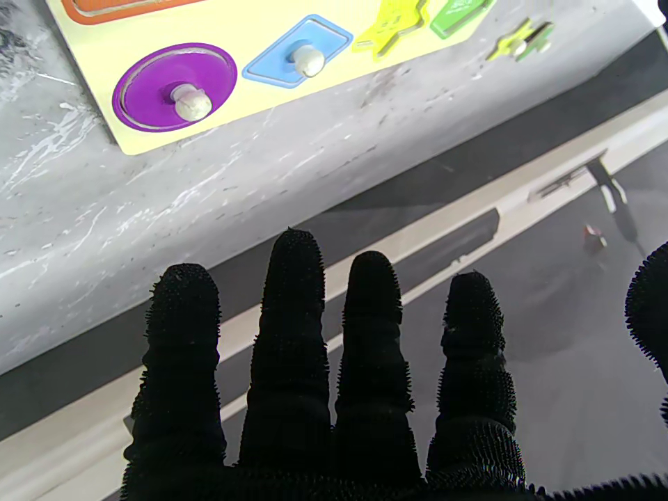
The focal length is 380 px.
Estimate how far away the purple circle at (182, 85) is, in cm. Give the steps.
Real size: about 4.8 cm
Opposite edges: (114, 108), (236, 67)
Size in the image = sqrt((236 - 114)^2 + (108 - 67)^2) = 129 px
Depth = focal length * real size / size in the image = 380 * 4.8 / 129 = 14.1 cm
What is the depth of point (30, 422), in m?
0.374
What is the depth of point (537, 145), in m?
0.694
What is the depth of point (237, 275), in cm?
48.3
